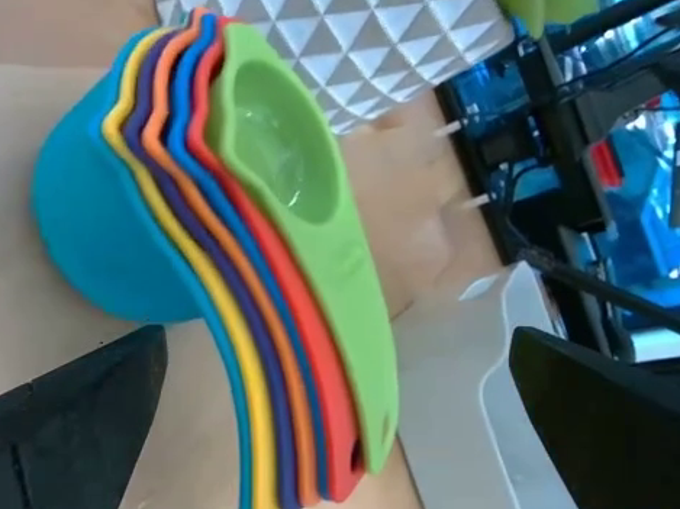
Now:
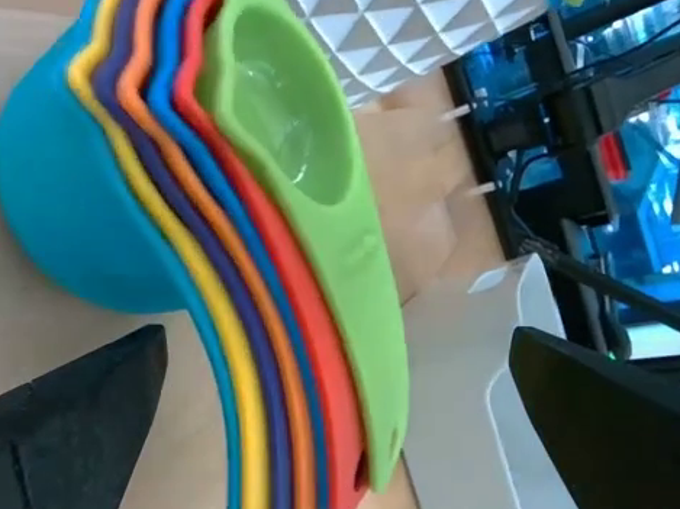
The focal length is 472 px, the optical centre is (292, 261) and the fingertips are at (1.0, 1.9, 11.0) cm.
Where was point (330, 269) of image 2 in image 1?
[321, 279]
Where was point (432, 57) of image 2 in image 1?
[411, 87]
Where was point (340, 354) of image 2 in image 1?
[333, 352]
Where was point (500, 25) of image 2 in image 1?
[470, 58]
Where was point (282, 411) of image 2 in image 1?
[285, 403]
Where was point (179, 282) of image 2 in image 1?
[196, 294]
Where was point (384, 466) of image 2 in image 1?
[378, 450]
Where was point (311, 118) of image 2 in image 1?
[302, 150]
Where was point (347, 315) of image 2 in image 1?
[338, 316]
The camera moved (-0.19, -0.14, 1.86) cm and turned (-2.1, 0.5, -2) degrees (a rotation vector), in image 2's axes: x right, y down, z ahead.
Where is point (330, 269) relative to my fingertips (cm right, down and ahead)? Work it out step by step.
In image 1: (321, 279)
Lens distortion: small, but the point shifts too little to triangulate reliably
Depth by eye ≈ 10.3 cm
Right of the camera = (x - centre x) × depth / focal length = (330 - 292) × 10.3 / 472 = 0.8 cm
Down from the camera = (y - centre y) × depth / focal length = (269 - 261) × 10.3 / 472 = 0.2 cm
Offset = (right, down, depth) - fingertips = (0.8, 0.2, 10.3) - (1.0, 1.9, 11.0) = (-0.2, -1.7, -0.7) cm
Between the fingers? no
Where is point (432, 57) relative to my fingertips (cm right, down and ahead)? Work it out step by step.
In image 1: (411, 87)
Lens distortion: small, but the point shifts too little to triangulate reliably
Depth by eye ≈ 19.3 cm
Right of the camera = (x - centre x) × depth / focal length = (432 - 292) × 19.3 / 472 = 5.7 cm
Down from the camera = (y - centre y) × depth / focal length = (57 - 261) × 19.3 / 472 = -8.3 cm
Offset = (right, down, depth) - fingertips = (5.7, -8.3, 19.3) - (1.0, 1.9, 11.0) = (4.7, -10.2, 8.3) cm
Between the fingers? no
